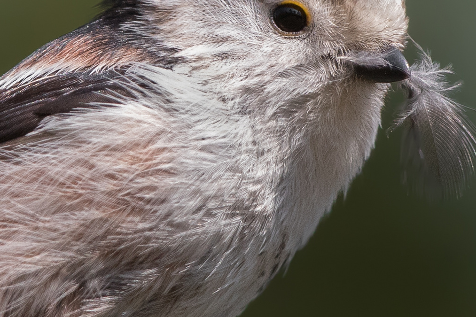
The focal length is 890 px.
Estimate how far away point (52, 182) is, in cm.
8.1
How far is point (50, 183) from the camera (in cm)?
8.1
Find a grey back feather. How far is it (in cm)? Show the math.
Location: (435, 134)
Edges: (421, 48), (445, 195)
Apparent span = sqrt((445 - 421)^2 + (195 - 48)^2) = 149 px
Actual span ≈ 1.6 cm
Depth = focal length * actual span / apparent span = 890 * 1.6 / 149 = 9.6 cm
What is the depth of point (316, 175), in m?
0.089
